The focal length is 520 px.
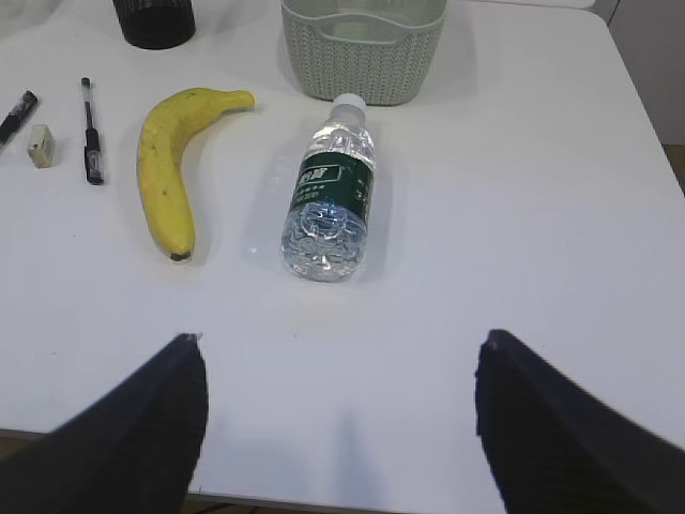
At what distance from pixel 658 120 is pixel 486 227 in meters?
0.746

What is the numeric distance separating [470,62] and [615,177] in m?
0.204

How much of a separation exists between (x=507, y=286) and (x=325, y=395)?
16.1 cm

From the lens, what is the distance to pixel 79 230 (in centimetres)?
41.4

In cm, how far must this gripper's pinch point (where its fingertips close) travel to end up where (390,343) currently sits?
25.0

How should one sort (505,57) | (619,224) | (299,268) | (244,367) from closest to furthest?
(244,367) → (299,268) → (619,224) → (505,57)

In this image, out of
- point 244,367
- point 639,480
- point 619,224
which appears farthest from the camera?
point 619,224

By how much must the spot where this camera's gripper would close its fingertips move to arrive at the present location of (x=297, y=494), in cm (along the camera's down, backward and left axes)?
(12.2, -18.2, 2.6)

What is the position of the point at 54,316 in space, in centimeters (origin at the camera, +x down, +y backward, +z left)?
(5.5, -36.7, 20.1)

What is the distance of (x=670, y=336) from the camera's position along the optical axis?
37.5 centimetres

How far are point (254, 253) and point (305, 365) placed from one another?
0.102m

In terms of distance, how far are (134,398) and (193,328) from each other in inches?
11.35

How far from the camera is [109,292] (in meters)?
0.380

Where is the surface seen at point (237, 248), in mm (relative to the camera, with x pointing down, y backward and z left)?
(10, -409, 84)

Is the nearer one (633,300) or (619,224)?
(633,300)

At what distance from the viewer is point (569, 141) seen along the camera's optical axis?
50.5 centimetres

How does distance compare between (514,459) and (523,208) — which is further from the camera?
(523,208)

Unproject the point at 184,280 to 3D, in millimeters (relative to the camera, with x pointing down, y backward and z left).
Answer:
(32, -390, 118)

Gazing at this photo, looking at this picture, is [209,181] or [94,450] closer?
[94,450]

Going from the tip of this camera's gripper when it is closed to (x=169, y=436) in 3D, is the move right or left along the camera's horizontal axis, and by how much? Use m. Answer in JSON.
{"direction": "left", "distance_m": 0.031}

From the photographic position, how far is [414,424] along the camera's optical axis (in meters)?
0.330

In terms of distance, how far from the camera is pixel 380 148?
489mm

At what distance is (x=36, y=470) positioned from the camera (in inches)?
2.72

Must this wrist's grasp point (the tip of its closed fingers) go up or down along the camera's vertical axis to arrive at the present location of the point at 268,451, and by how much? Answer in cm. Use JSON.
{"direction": "down", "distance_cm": 10.3}

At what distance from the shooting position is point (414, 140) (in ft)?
1.633

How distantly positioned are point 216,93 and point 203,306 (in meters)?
0.214

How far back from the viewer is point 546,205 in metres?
0.451
